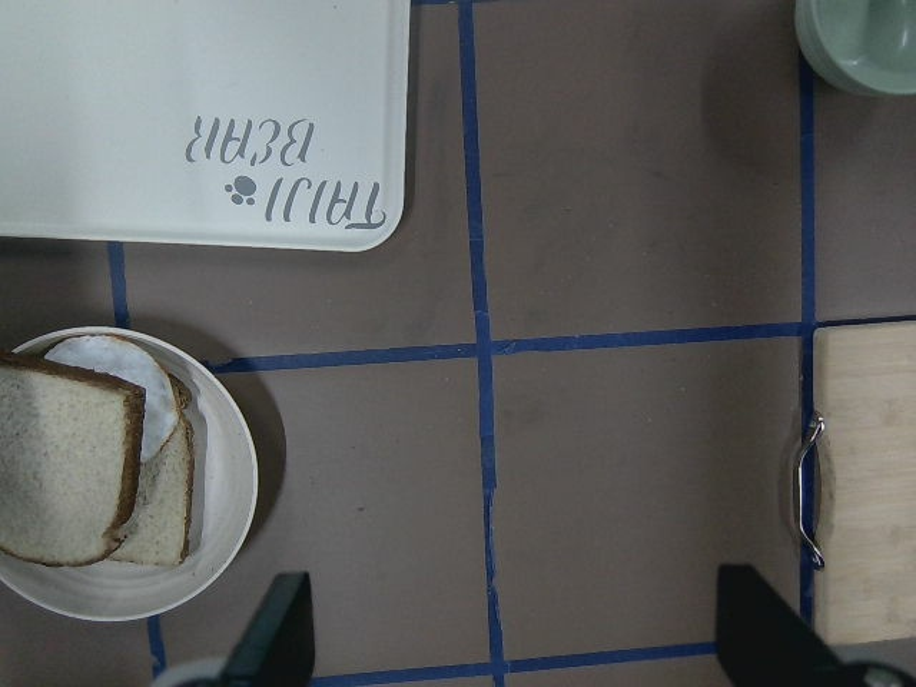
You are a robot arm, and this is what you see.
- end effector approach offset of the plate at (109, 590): 0.283 metres
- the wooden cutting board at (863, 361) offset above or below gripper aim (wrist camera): up 0.011 metres
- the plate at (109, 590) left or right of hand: left
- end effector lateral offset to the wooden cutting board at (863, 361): right 0.273 metres
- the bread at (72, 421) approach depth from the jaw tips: 0.254 metres
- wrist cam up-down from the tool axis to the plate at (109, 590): down 0.145 metres
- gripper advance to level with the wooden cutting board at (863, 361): 0.315 metres
